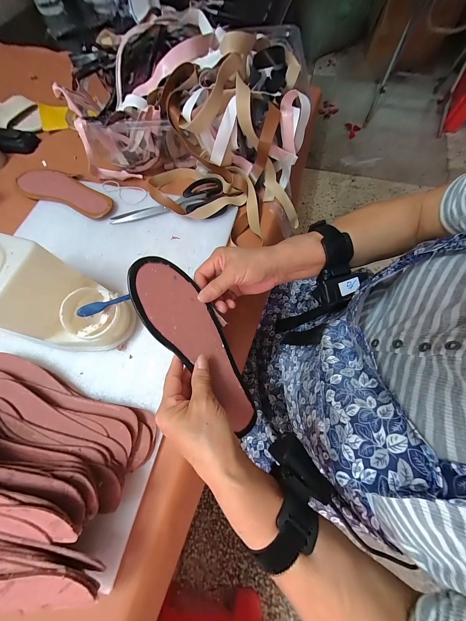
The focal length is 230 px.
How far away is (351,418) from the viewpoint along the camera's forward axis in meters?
0.191

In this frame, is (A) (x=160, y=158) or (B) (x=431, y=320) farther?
(A) (x=160, y=158)

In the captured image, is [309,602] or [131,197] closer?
[309,602]

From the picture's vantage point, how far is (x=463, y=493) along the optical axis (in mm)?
124

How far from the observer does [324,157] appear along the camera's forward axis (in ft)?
4.276

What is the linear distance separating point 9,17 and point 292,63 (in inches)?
43.25

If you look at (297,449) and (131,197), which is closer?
(297,449)

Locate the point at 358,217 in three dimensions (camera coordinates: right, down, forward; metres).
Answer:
(0.159, -0.118, 0.289)

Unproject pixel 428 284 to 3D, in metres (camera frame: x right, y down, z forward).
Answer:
(0.177, -0.023, 0.207)

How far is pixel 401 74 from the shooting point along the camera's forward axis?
1.417m

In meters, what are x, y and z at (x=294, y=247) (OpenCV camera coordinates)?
(0.077, -0.079, 0.284)

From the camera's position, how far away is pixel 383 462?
164mm

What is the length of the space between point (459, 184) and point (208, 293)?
0.287 metres

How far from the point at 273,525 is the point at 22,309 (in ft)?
1.067

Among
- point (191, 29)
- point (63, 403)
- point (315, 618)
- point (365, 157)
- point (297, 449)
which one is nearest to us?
point (315, 618)

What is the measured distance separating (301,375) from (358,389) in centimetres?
14.4

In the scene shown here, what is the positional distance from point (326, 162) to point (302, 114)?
1.220 meters

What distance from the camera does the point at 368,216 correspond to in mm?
287

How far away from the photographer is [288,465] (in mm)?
232

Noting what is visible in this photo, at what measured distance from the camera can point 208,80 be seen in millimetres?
327

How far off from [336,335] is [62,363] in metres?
0.362

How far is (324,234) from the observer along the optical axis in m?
0.295

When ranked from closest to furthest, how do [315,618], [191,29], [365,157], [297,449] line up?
[315,618] < [297,449] < [191,29] < [365,157]
